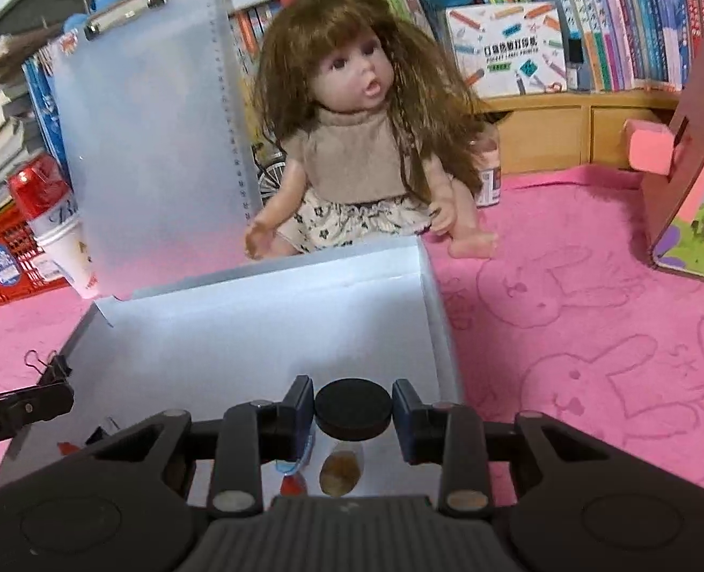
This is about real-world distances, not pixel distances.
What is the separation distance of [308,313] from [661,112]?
0.424m

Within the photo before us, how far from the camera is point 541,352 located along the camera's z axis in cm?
21.5

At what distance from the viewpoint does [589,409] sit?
17.6cm

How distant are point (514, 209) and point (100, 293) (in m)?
0.451

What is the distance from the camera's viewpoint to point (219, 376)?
0.249m

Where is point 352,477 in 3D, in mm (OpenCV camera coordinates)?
(0, 88, 169)

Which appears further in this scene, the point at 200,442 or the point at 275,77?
the point at 275,77

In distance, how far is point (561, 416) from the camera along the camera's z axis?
0.179 meters

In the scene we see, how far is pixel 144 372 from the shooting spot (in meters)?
0.266

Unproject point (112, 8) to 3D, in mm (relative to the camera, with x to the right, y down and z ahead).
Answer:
(-243, -284, 278)

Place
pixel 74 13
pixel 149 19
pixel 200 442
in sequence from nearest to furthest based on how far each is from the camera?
pixel 200 442 < pixel 149 19 < pixel 74 13

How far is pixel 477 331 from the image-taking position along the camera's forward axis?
0.789 ft

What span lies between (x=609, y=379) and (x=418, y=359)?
0.114 meters

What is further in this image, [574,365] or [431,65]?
[431,65]

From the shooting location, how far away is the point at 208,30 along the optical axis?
0.297 metres

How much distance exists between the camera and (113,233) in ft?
1.213

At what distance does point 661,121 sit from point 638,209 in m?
0.124

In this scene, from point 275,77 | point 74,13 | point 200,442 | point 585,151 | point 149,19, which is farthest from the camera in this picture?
point 74,13

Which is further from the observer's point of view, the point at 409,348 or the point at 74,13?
the point at 74,13

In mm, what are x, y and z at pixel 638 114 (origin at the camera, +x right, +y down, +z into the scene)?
(302, -183, 313)

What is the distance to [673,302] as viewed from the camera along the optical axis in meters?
0.209

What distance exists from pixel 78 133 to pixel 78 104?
34 mm

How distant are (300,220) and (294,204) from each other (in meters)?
0.017
